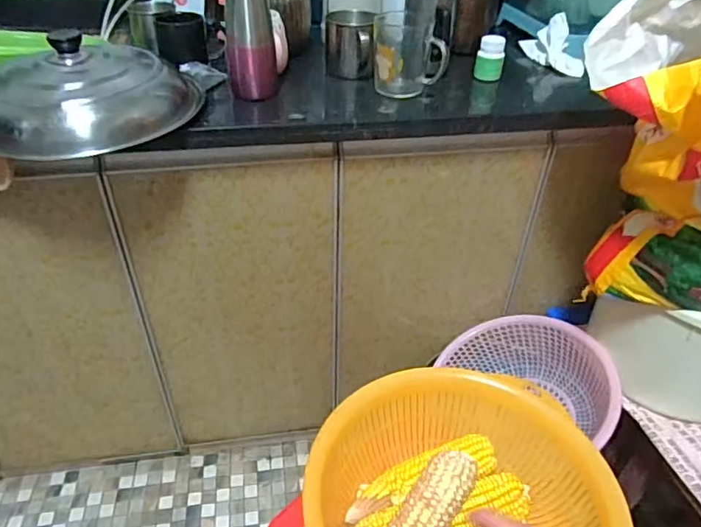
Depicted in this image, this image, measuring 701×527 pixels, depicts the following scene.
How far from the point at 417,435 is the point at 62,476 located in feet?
2.851

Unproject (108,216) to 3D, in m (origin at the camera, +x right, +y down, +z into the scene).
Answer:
(-0.364, -0.071, 0.789)

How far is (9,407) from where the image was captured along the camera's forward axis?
995 mm

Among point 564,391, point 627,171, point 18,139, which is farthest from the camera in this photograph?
point 564,391

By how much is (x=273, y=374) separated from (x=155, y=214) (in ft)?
1.411

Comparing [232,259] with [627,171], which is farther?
[232,259]

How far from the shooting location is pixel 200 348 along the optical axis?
97.9 centimetres

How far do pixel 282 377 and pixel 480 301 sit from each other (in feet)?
1.399

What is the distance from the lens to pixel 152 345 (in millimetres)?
949

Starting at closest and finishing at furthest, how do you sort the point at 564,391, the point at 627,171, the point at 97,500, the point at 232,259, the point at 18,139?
the point at 18,139
the point at 627,171
the point at 232,259
the point at 564,391
the point at 97,500

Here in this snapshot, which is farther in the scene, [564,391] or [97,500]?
[97,500]

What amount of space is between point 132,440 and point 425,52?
3.147ft

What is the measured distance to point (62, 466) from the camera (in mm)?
1133

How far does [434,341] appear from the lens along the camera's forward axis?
1.096 m

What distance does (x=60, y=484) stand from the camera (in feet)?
3.640

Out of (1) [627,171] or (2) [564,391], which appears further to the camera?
(2) [564,391]

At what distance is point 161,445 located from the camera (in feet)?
3.684

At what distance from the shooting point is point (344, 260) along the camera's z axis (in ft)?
3.031

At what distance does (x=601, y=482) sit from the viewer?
1.786ft

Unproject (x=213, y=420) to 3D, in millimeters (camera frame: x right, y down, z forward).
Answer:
(-297, 339, 1139)

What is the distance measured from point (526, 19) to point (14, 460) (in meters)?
1.379

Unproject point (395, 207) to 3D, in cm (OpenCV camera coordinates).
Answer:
(7.3, -9.2, 87.6)

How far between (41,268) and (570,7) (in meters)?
1.044
